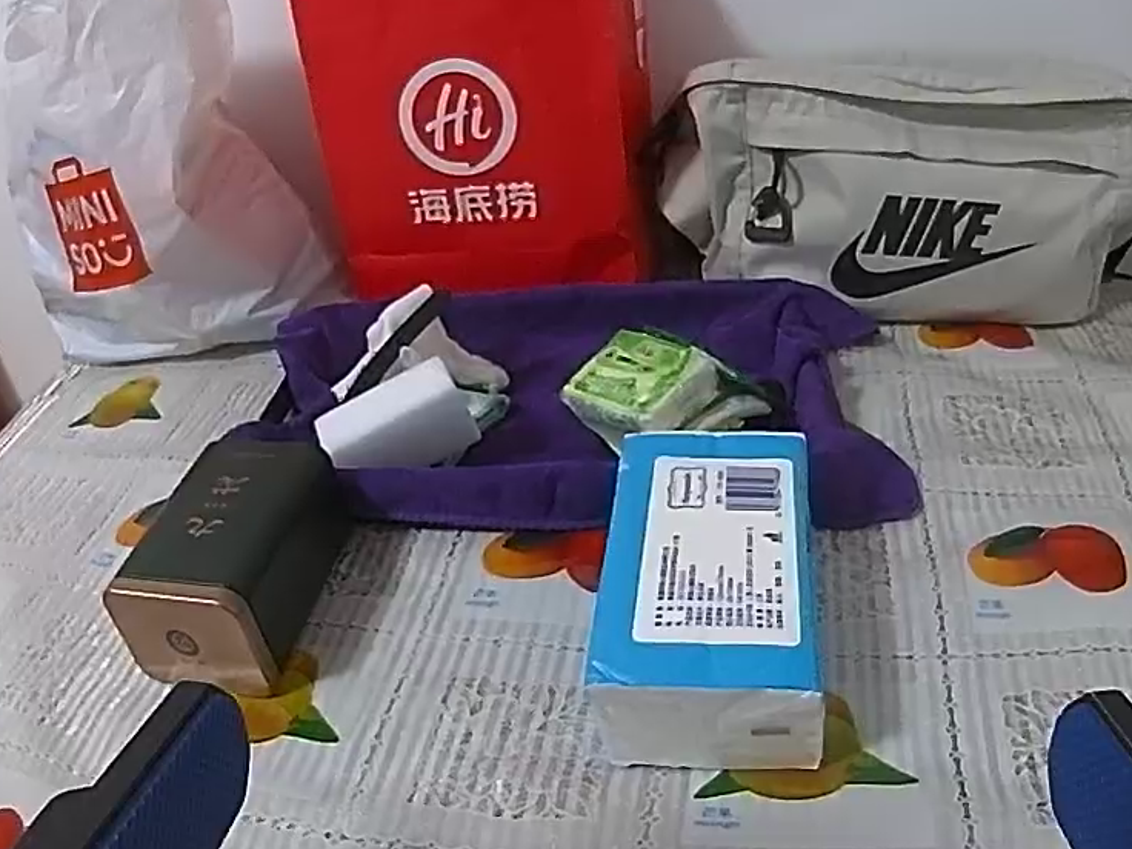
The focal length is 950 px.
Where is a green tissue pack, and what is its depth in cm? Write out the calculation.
Pixel: (632, 376)
Opposite edges: (564, 402), (733, 370)
Span in the image = √((733 - 564)² + (402 - 370)²) = 172 px
Physical span ≈ 9.5 cm
Distance from the camera = focal length · physical span / span in the image = 950 · 9.5 / 172 = 52.5 cm
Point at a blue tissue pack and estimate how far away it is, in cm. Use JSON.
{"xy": [709, 591], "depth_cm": 37.6}
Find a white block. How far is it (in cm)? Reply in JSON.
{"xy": [402, 422], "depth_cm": 50.2}
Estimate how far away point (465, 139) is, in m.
0.636
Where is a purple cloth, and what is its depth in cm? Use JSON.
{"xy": [709, 314], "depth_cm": 65.2}
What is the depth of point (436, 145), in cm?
64.0
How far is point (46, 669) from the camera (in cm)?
42.1
